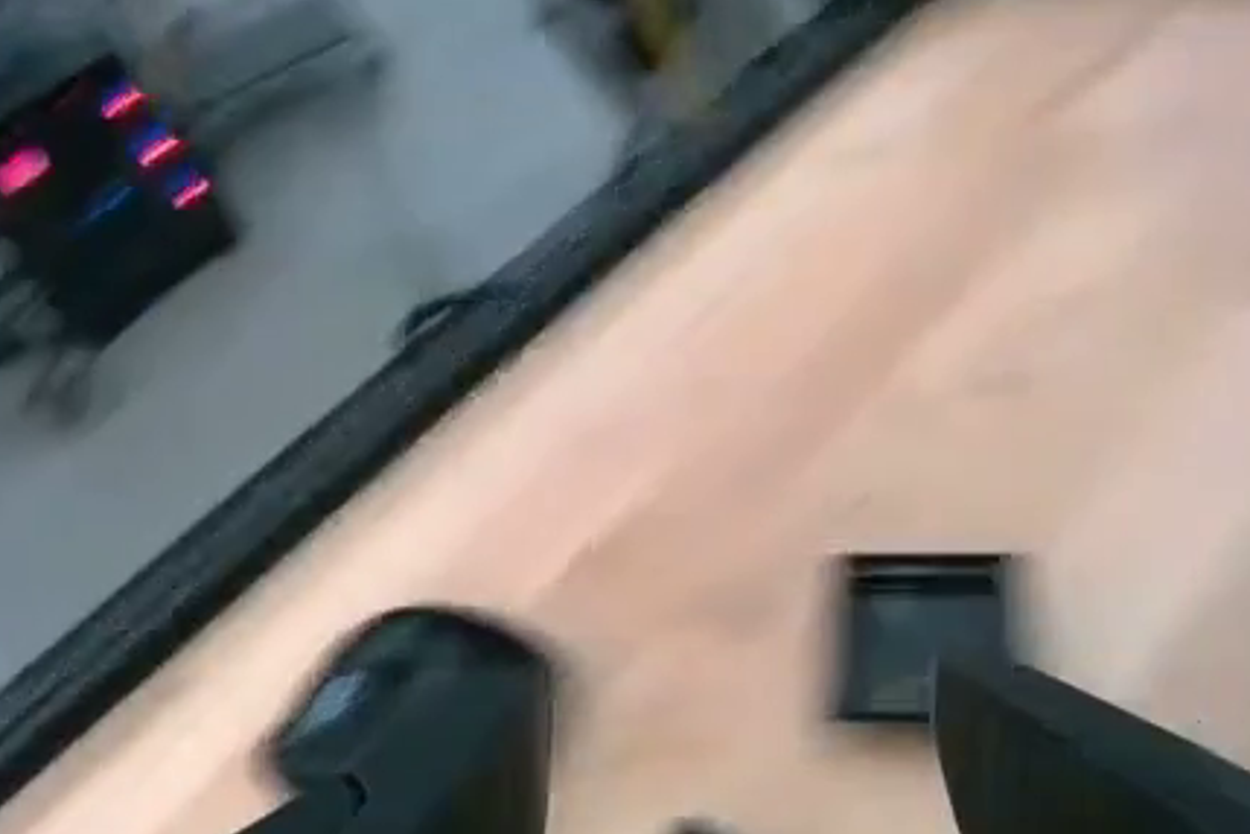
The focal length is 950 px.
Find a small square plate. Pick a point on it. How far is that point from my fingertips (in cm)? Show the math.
Where the fingertips would meet: pixel (734, 676), depth ~ 11.0 cm
Small square plate: pixel (919, 599), depth ~ 32.6 cm
Forward = object depth - fingertip depth = 32.6 - 11.0 = 21.6 cm
Right of the fingertips ~ 8.4 cm
Down from the fingertips ~ 1.1 cm
Straight-line distance = sqrt(forward**2 + right**2 + down**2) = sqrt(21.6**2 + 8.4**2 + 1.1**2) = 23.2 cm
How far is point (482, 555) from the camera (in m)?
0.392
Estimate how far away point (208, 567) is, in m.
0.405
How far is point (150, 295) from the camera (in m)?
2.392
